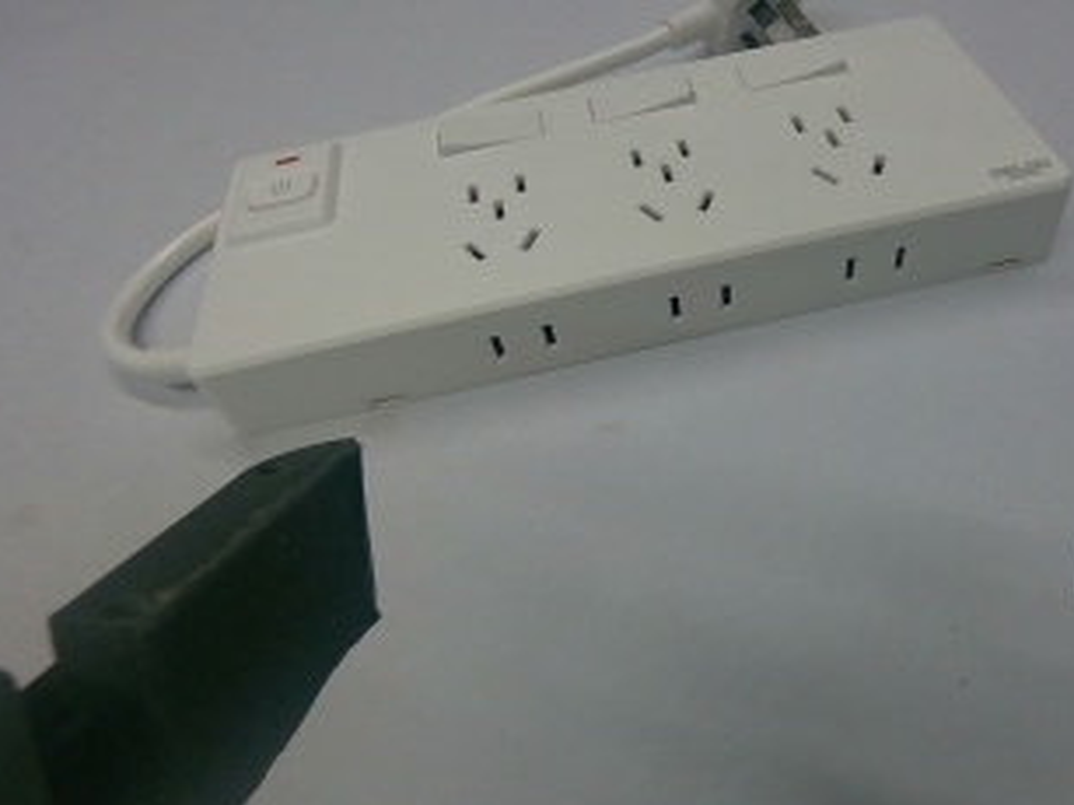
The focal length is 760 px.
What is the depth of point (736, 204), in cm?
18.5
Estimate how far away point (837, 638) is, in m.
0.144
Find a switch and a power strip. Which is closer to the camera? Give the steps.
Switch: at (288, 183), depth ≈ 20.8 cm
Power strip: at (613, 218), depth ≈ 18.7 cm
Comparison: 18.7 < 20.8
Closer to the camera: power strip
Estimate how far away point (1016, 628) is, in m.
0.141
